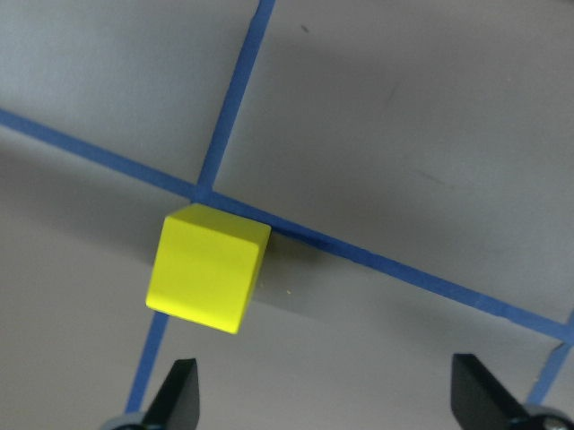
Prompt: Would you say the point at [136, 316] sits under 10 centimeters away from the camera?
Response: No

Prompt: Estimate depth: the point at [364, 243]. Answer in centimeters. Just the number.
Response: 25.2

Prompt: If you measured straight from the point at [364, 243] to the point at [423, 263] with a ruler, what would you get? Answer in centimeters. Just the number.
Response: 3.8

